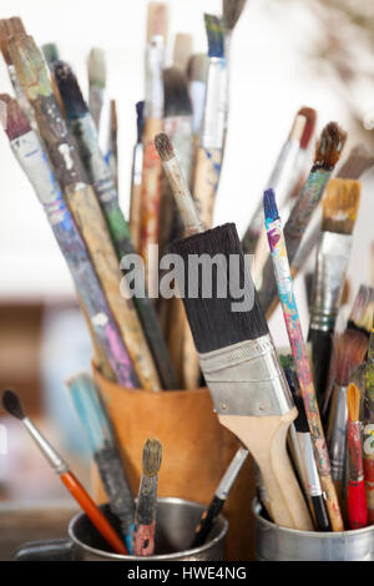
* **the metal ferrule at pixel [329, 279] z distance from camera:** 0.649 metres
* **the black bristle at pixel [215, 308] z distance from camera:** 0.573 metres
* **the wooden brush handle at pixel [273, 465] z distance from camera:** 0.591 metres
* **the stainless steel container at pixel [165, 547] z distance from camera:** 0.658 metres
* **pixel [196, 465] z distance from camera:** 0.665 metres
